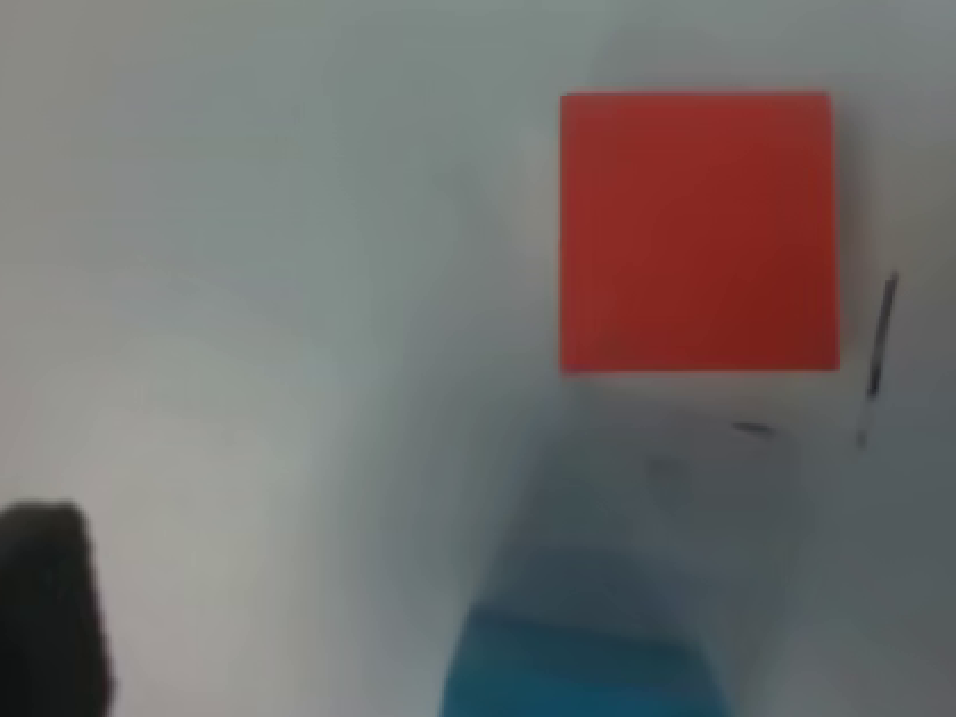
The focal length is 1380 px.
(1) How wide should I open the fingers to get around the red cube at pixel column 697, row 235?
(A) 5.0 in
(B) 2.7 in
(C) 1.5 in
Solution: (C)
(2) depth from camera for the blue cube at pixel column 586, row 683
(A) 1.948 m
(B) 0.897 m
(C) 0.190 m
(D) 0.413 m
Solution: (C)
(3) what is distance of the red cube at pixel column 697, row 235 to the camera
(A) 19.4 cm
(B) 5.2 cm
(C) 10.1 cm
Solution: (A)
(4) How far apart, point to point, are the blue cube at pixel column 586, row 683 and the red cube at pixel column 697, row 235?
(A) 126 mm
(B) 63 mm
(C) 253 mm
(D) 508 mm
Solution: (B)
